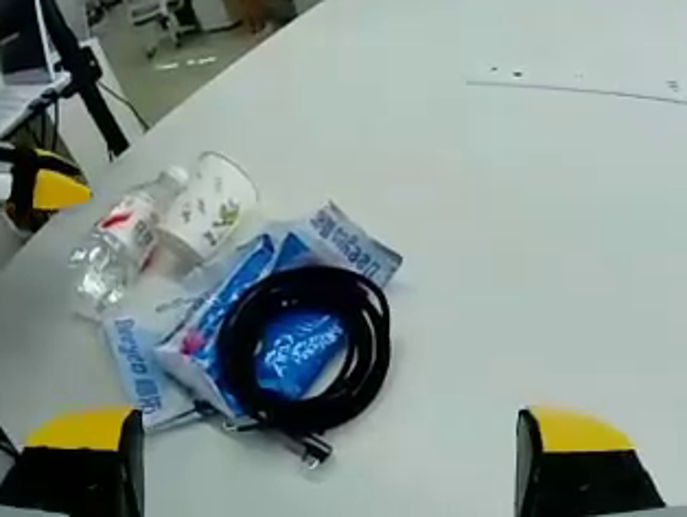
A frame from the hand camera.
[request] Which half of a non-mirrored copy of this photo contains the paper cup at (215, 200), left or right?
[reply] Left
[request] To centre the paper cup by extending the frame, which side should I extend, left or right?
[reply] Left
